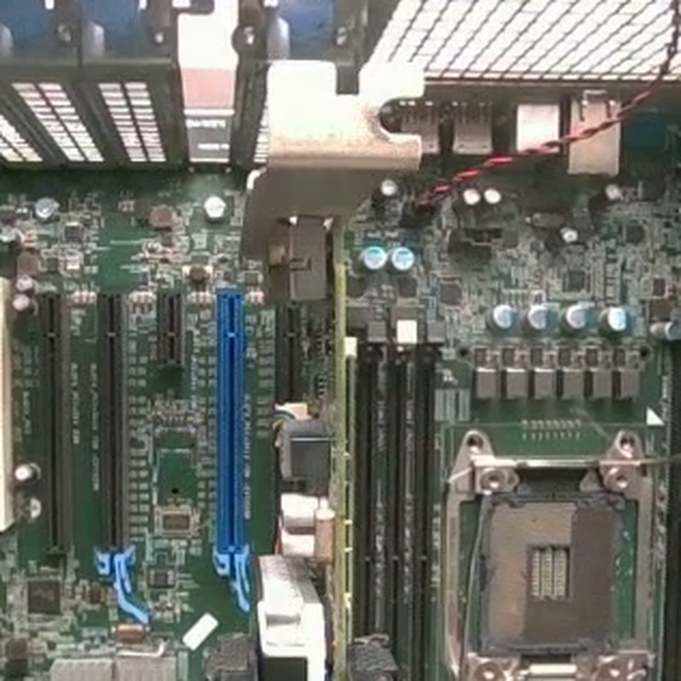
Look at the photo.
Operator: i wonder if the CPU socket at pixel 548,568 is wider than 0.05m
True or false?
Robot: true
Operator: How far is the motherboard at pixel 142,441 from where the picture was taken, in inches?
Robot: approximately 11.8in
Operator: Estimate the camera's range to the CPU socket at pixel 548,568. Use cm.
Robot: approximately 30.5cm
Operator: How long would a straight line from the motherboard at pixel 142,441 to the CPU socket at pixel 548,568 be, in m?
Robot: approximately 0.153m
